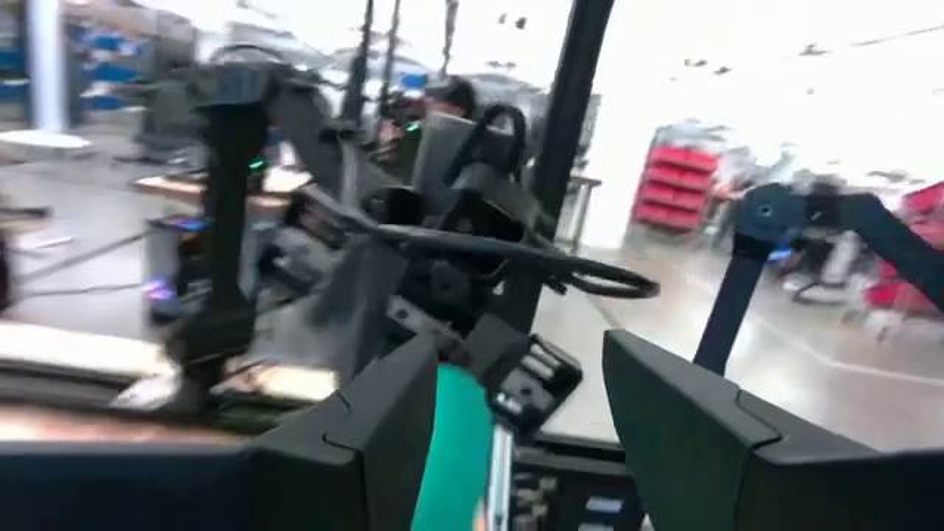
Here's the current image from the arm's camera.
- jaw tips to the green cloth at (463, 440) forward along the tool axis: 7 cm
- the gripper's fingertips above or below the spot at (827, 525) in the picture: above
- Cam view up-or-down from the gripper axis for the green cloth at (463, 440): down
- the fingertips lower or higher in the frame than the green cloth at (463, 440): higher
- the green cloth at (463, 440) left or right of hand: left
